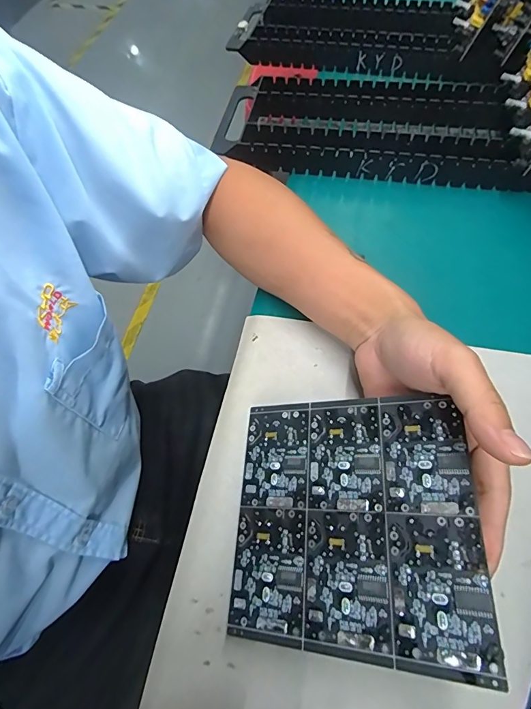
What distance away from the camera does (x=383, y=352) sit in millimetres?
261

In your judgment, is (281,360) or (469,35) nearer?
(281,360)

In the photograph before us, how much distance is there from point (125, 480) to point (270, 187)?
1.062 ft

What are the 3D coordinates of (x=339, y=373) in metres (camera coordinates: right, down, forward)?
(0.061, 0.015, 0.327)

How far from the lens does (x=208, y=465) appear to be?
30.0 centimetres

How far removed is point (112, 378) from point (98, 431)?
1.88 inches

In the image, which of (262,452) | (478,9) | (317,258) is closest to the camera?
(262,452)

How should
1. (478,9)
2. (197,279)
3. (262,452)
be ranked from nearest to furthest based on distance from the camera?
(262,452)
(478,9)
(197,279)

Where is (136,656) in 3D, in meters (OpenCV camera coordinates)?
(-0.130, 0.303, 0.409)

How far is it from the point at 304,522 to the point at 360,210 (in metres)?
0.32

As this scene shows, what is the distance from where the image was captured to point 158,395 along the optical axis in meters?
0.53

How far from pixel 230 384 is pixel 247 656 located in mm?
179

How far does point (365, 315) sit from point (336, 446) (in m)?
0.10

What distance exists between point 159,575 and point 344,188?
476mm

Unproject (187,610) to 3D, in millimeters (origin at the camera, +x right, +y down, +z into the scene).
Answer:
(-50, 162, 256)

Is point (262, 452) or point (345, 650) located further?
point (262, 452)

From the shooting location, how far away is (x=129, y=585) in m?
0.44

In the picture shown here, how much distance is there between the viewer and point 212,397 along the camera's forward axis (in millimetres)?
551

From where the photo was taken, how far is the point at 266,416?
289 mm

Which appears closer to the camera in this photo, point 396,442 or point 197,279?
point 396,442

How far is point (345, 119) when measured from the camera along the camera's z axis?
46.9cm

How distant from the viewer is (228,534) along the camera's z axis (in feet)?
0.91

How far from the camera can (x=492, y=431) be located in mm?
191
